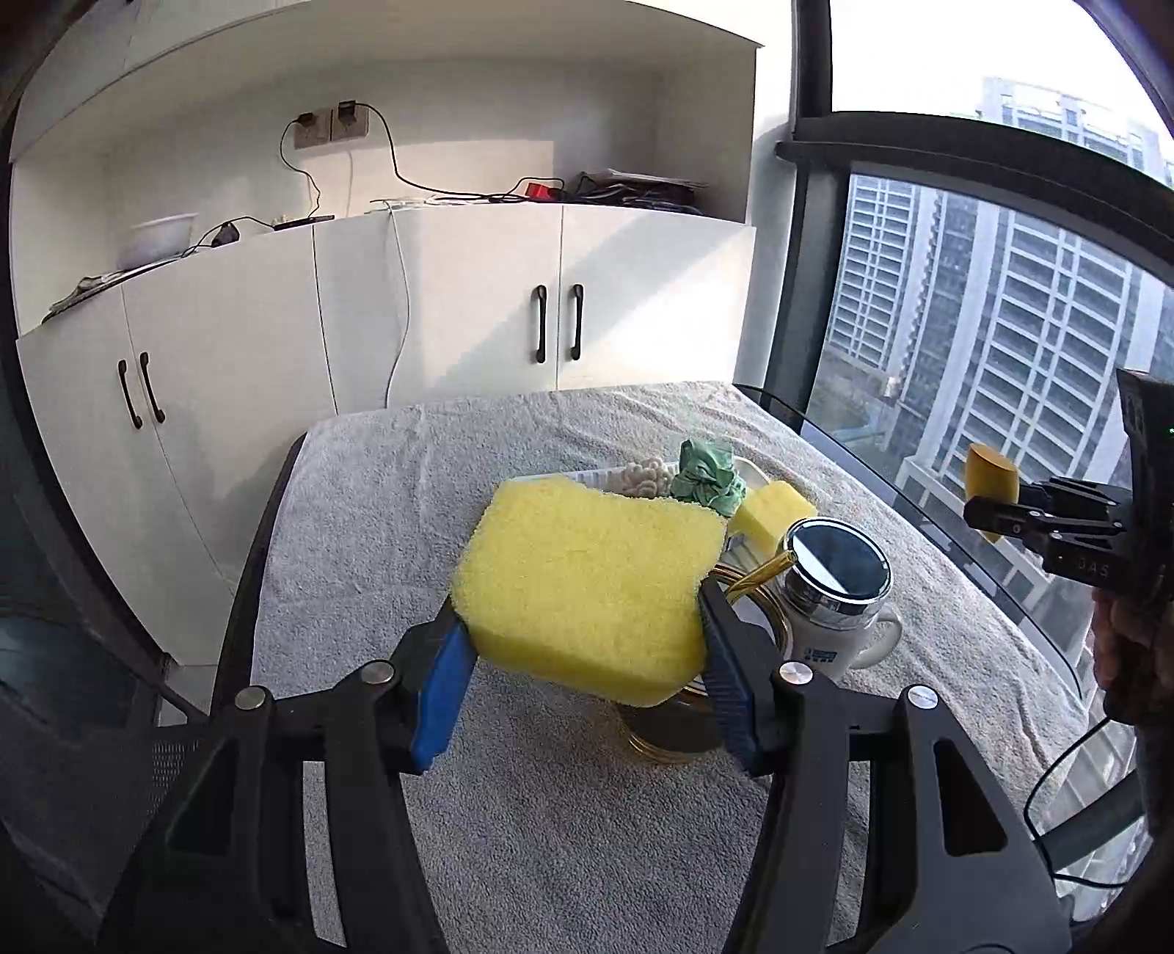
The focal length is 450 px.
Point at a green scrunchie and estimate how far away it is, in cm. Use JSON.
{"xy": [706, 478], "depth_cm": 36.7}
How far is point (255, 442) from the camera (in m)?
0.623
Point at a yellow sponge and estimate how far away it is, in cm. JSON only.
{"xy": [577, 584], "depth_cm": 10.2}
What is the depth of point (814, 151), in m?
0.588
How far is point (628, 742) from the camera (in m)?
0.243
